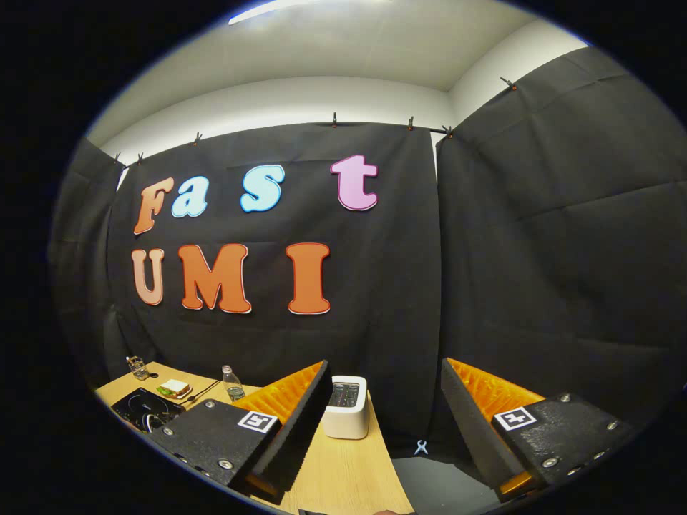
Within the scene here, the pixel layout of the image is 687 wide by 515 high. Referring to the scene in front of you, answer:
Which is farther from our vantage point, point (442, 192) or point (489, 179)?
point (442, 192)

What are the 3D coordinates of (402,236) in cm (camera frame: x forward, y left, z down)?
(75.7, -20.0, -8.3)

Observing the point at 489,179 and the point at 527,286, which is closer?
the point at 527,286

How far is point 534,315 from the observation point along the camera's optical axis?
372 millimetres

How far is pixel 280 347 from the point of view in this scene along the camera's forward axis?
28.59 inches

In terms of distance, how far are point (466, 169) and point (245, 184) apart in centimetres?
82.0

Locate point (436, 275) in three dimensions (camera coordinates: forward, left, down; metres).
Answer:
(0.728, -0.316, 0.071)

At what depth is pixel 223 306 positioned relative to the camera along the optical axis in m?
0.73

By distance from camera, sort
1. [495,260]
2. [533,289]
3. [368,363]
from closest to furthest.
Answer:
[533,289] < [495,260] < [368,363]

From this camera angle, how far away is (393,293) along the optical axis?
2.415 feet

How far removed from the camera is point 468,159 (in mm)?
671

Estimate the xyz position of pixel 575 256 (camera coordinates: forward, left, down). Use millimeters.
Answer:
(276, -455, -7)

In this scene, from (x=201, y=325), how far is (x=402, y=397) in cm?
82.7

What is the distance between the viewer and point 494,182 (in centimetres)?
54.4

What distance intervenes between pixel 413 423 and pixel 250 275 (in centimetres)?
91.6

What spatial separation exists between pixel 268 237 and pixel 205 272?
29.5 cm

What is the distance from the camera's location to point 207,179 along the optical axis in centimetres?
78.8

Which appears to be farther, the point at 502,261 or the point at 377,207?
the point at 377,207

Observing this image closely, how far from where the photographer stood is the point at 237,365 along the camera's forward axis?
2.362 ft

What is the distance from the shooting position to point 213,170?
2.600ft

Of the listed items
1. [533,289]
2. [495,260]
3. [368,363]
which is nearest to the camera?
[533,289]

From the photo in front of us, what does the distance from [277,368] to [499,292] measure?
784 mm

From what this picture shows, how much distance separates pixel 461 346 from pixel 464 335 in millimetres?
46
